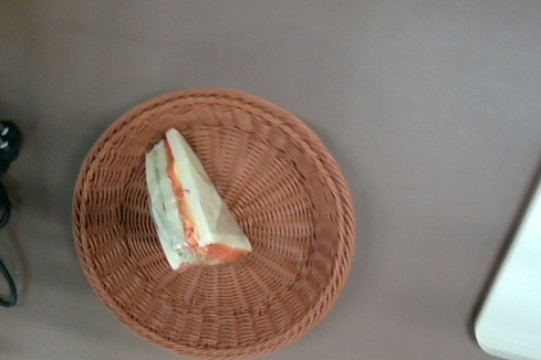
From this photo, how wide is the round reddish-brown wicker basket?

Approx. 289 millimeters

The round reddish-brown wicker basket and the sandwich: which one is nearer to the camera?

The sandwich

